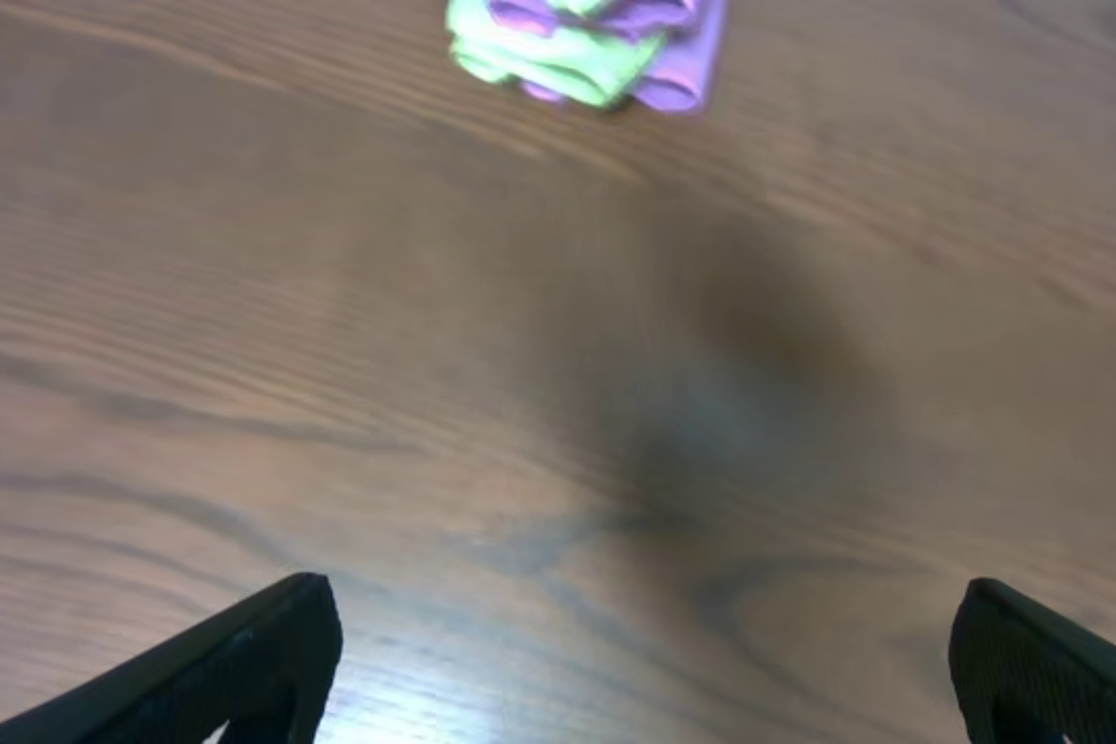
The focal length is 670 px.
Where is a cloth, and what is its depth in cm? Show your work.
Location: (585, 65)
Edges: (455, 38), (640, 72)
Size in the image = √((640 − 455)² + (72 − 38)²) = 188 px
True size ≈ 10.5 cm
Distance from the camera = focal length × true size ÷ size in the image = 670 × 10.5 ÷ 188 = 37.4 cm
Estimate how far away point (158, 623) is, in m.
0.290
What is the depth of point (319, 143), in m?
0.372
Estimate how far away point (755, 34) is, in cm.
43.8
